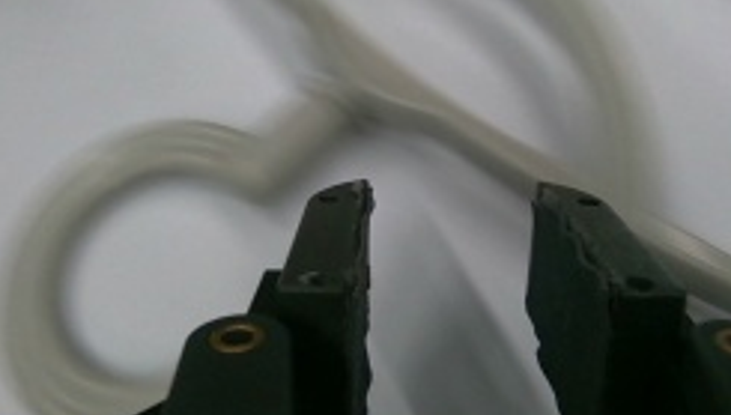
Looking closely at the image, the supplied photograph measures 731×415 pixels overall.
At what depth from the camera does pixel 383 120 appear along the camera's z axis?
0.477ft

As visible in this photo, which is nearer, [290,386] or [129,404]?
[290,386]

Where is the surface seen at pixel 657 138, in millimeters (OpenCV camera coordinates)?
(63, -15, 137)

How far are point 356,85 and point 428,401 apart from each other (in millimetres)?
72

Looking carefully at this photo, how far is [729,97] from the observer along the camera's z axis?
0.139 meters

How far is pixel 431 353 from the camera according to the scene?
4.93 inches

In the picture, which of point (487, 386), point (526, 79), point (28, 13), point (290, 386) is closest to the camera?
point (290, 386)

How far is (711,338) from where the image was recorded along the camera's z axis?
67 millimetres

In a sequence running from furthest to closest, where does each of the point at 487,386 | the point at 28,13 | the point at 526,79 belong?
1. the point at 28,13
2. the point at 526,79
3. the point at 487,386

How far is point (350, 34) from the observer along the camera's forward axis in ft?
0.512

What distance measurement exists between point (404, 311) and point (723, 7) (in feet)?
0.341

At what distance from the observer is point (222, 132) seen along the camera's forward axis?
0.149 metres

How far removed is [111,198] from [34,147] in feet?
0.084

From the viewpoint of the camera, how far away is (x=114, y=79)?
6.24 inches

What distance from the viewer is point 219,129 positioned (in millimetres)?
149

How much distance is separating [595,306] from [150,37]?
0.430ft

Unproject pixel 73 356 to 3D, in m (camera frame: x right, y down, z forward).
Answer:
(-0.058, 0.030, 0.132)

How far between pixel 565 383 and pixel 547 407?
4.0cm

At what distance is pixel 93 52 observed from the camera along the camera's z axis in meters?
0.163

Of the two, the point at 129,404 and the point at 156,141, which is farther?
the point at 156,141

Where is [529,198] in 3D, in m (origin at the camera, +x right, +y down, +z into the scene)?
(0.034, -0.002, 0.135)

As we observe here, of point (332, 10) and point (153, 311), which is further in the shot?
point (332, 10)

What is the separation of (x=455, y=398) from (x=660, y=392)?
54mm
